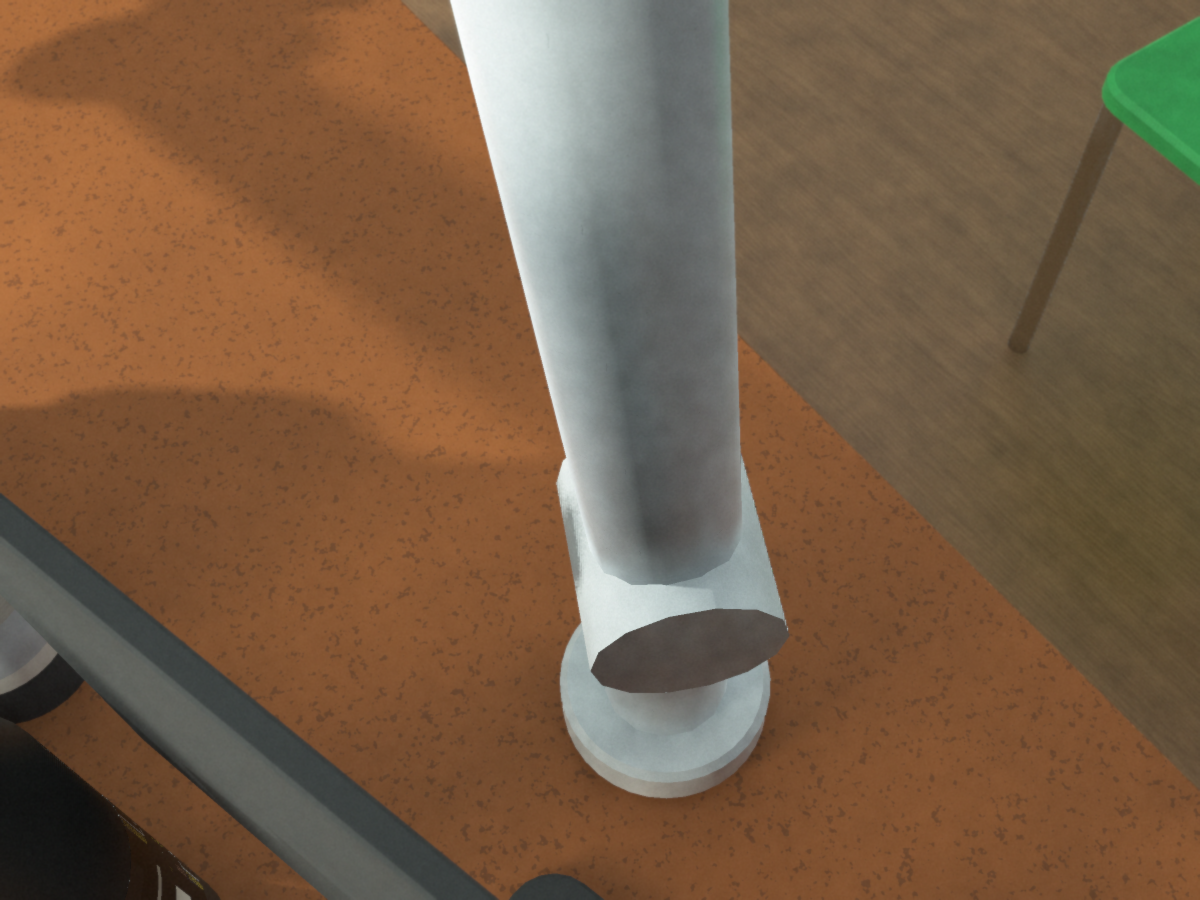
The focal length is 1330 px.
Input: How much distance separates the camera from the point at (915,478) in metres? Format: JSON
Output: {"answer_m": 1.656}
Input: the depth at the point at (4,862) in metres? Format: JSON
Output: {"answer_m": 0.451}
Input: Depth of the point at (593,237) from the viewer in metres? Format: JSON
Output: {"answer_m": 0.344}
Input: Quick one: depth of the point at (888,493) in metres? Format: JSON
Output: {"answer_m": 0.793}
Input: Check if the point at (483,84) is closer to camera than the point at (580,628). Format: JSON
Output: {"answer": true}
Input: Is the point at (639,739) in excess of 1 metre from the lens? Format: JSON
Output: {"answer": false}
